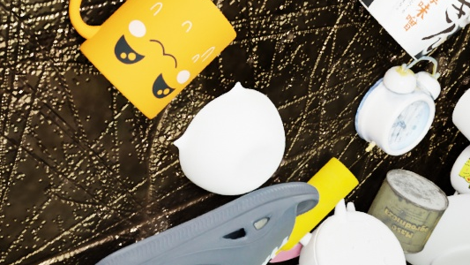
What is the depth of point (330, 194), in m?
0.929
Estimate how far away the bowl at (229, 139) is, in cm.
80.6
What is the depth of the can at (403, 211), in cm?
105.9
